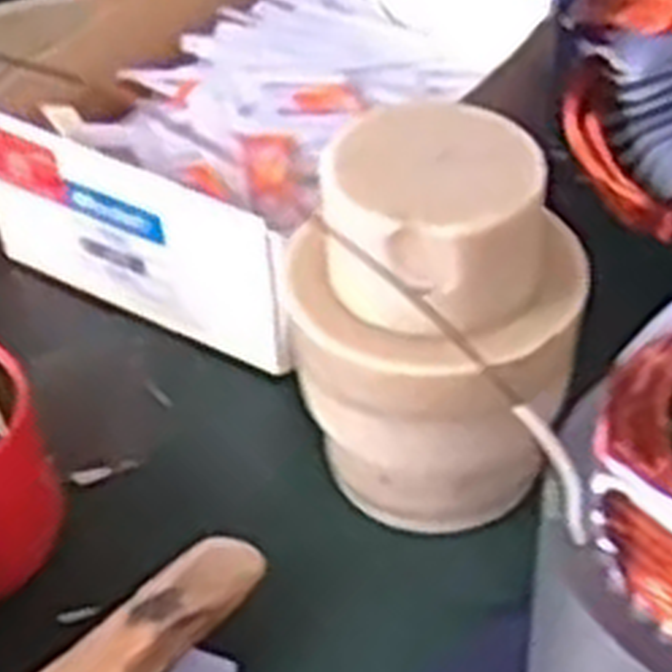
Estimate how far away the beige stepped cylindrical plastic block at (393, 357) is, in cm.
57.3
